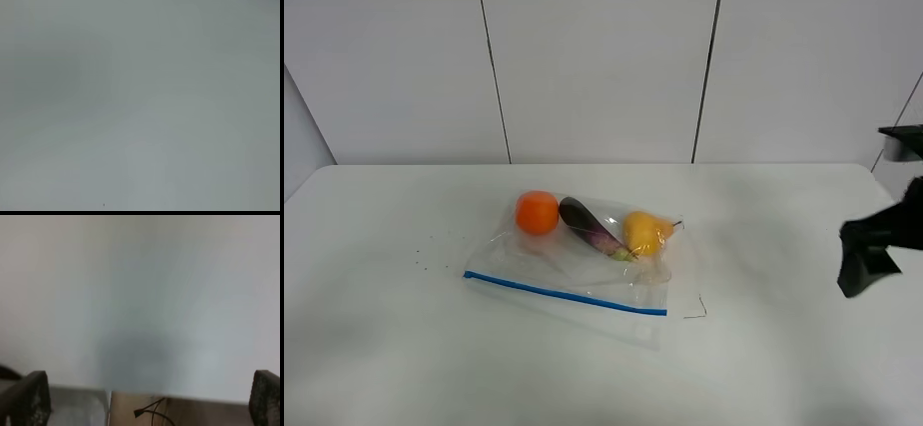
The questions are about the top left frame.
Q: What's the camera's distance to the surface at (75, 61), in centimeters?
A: It's 42.2 cm away.
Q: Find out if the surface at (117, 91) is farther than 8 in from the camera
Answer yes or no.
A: yes
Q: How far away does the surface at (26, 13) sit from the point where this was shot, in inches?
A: Maybe 17.3 in.
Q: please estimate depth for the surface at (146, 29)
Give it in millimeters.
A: Roughly 438 mm from the viewpoint.
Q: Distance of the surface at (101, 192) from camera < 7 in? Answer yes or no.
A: no
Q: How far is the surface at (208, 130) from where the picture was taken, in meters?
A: About 0.404 m.
